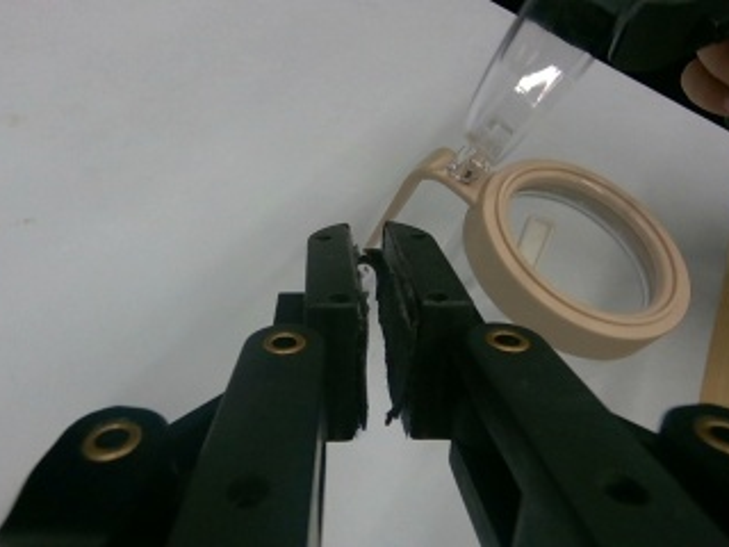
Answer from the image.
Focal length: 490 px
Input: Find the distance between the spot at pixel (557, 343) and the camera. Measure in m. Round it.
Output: The camera is 0.16 meters from the spot at pixel (557, 343).
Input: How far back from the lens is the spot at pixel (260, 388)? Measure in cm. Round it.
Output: 6 centimeters, roughly.
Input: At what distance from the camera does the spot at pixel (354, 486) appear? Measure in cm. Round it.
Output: It's about 20 centimeters away.
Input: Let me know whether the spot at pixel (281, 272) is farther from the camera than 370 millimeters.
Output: no
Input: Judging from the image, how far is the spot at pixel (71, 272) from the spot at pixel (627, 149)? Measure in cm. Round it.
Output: 39 centimeters or so.
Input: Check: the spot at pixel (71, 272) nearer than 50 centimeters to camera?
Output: yes
